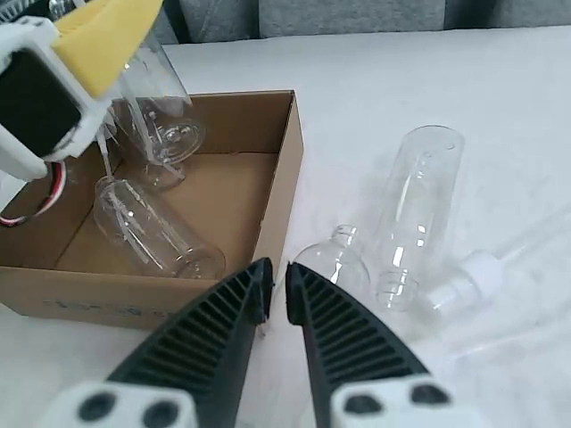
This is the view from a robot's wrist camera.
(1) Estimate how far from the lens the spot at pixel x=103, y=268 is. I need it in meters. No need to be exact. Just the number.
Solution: 0.26
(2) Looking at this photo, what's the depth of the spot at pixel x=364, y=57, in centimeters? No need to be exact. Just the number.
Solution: 39
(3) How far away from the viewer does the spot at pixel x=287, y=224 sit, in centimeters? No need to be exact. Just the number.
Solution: 26
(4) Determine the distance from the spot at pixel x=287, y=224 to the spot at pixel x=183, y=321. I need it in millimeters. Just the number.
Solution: 158
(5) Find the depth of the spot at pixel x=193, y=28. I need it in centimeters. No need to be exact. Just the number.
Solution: 47
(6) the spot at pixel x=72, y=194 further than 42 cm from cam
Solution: No
